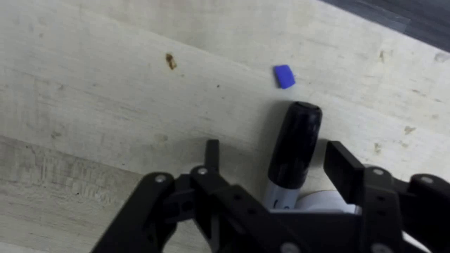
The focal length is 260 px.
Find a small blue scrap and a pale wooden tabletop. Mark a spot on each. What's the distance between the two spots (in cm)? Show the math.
Small blue scrap: at (284, 76), depth ≈ 14.9 cm
Pale wooden tabletop: at (105, 88), depth ≈ 15.3 cm
Gap in the image plane ≈ 10.5 cm
Depth gap = 15.3 - 14.9 = 0.4 cm
Straight-line distance = √(gap in the image plane² + depth gap²) = √(10.5² + 0.4²) = 10.5 cm
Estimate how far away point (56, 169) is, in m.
0.173
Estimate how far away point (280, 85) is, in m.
0.153
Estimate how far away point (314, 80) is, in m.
0.152
